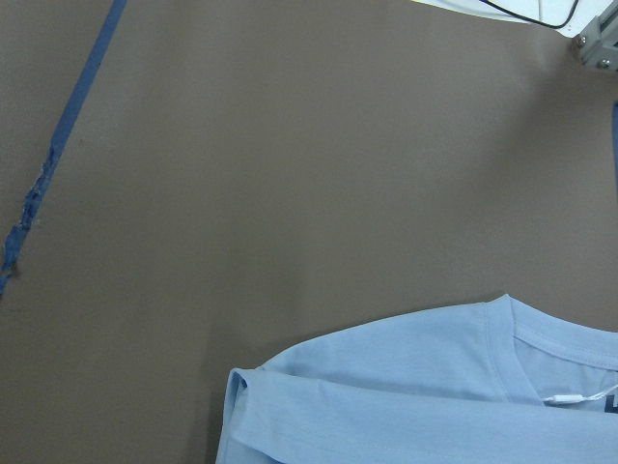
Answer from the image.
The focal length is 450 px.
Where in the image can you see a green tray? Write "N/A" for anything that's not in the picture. N/A
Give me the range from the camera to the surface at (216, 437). 246 mm.
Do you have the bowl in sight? No.
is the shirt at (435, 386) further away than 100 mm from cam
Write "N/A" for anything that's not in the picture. Yes.
